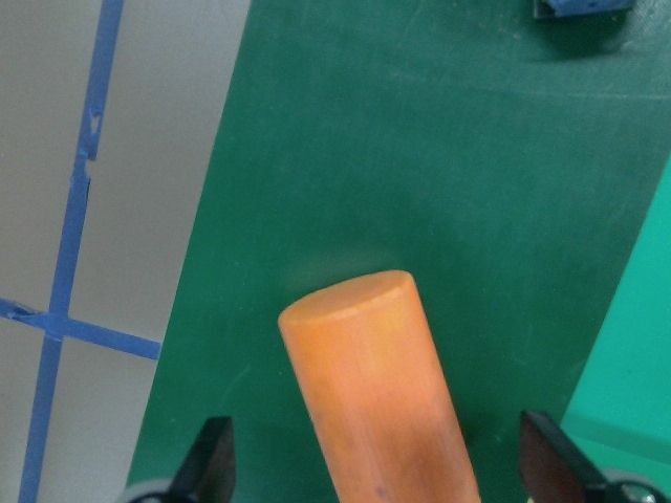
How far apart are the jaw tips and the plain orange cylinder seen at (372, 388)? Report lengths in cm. 2.1cm
